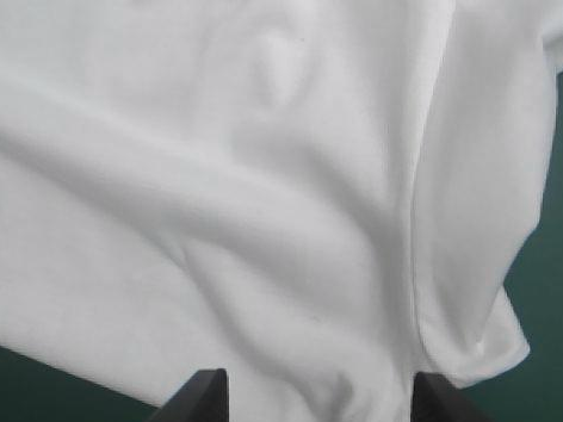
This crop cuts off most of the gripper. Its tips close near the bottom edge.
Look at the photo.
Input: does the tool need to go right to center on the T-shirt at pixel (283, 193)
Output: No.
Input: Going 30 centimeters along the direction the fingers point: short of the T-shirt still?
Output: No.
